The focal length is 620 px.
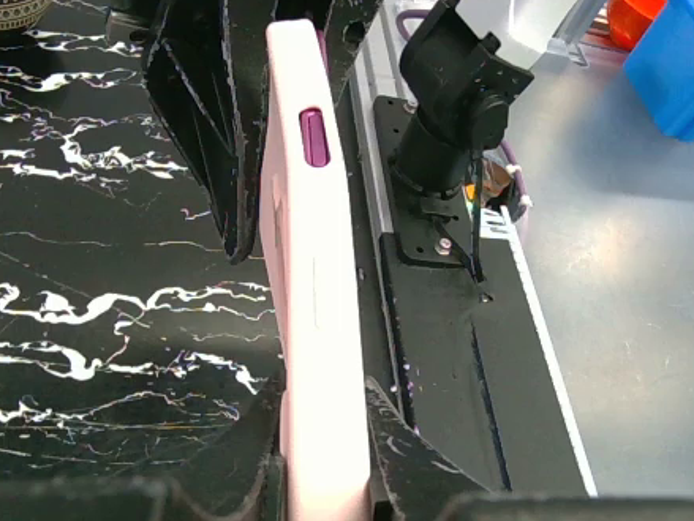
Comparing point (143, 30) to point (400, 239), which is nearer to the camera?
point (143, 30)

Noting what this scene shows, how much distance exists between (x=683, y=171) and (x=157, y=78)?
65.5 cm

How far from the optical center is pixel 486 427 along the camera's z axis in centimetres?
42.2

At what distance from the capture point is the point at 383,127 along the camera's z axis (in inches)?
22.79

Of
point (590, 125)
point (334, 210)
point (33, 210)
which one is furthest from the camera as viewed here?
point (590, 125)

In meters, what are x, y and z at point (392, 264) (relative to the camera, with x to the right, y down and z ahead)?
(0.036, 0.004, 0.488)

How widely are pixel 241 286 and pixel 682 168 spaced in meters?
0.54

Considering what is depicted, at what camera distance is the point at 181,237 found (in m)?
0.45

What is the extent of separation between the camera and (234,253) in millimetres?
215

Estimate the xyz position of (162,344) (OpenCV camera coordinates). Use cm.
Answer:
(-12.0, 5.5, 39.4)

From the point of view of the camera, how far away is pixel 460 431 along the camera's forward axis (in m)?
0.41

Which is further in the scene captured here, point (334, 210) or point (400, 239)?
point (400, 239)

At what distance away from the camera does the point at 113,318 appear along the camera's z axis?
0.40 metres

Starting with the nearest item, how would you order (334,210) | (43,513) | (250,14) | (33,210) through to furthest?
(43,513) → (334,210) → (250,14) → (33,210)

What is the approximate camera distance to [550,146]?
25.97 inches

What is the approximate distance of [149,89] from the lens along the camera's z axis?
0.756 feet

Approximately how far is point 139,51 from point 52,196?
18.9 centimetres

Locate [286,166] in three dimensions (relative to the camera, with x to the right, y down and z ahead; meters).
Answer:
(-0.012, -0.019, 0.126)

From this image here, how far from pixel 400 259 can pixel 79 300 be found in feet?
0.78

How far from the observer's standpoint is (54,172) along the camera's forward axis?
455 millimetres

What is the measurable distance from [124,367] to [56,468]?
7.2 centimetres

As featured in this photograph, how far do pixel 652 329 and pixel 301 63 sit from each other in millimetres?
486
